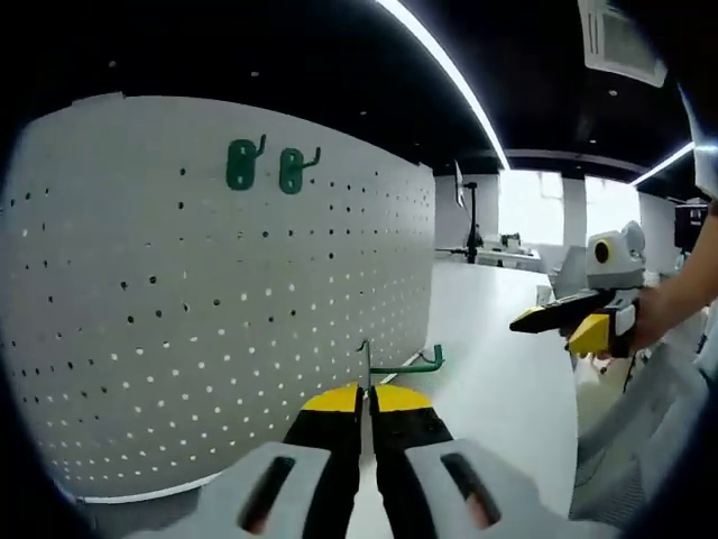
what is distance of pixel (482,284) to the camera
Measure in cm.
112.1 centimeters
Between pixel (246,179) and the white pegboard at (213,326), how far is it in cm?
12.5 centimeters
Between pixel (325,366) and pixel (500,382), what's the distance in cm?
32.7 centimeters
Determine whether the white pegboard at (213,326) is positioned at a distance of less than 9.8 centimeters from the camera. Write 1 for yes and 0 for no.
0
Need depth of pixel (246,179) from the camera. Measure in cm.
17.0 centimeters
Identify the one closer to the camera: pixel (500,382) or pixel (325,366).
pixel (325,366)
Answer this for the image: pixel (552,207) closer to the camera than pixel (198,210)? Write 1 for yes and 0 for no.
0
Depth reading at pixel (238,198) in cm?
16.8 centimeters
